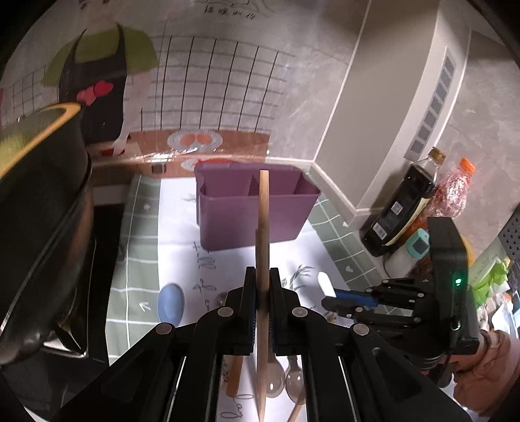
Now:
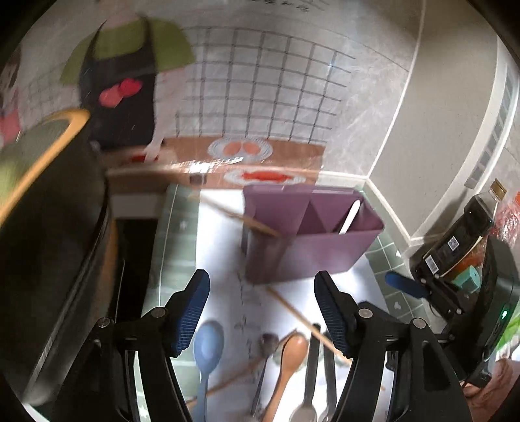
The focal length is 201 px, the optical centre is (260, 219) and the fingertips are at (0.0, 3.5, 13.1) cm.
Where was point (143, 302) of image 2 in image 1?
[113, 270]
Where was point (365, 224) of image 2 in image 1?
[305, 194]
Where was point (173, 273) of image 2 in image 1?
[138, 245]
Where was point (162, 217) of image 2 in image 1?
[128, 201]
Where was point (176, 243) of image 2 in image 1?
[141, 222]
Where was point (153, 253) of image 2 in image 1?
[121, 231]
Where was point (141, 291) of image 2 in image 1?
[112, 264]
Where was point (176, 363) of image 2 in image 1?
[142, 322]
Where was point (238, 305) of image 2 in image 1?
[195, 270]
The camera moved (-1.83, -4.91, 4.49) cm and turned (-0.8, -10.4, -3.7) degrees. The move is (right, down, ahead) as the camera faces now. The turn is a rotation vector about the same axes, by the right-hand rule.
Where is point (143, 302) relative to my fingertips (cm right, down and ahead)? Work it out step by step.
Match in image 1: (113, 270)
Lens distortion: too large to triangulate
Depth ≈ 21.2 cm
Right of the camera ≈ -15.2 cm
Down from the camera ≈ 10.9 cm
From the fingertips = (right, down, depth) − fingertips = (-15.2, 10.9, 21.2) − (0.0, 3.5, 13.1) = (-15.2, 7.4, 8.1) cm
Between the fingers? no
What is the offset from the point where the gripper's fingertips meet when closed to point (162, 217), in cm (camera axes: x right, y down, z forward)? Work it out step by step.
Match in image 1: (128, 201)
Lens distortion: too large to triangulate
Depth ≈ 30.5 cm
Right of the camera ≈ -16.3 cm
Down from the camera ≈ -0.2 cm
From the fingertips = (right, down, depth) − fingertips = (-16.3, -0.2, 30.5) − (0.0, 3.5, 13.1) = (-16.3, -3.7, 17.4) cm
Between the fingers? no
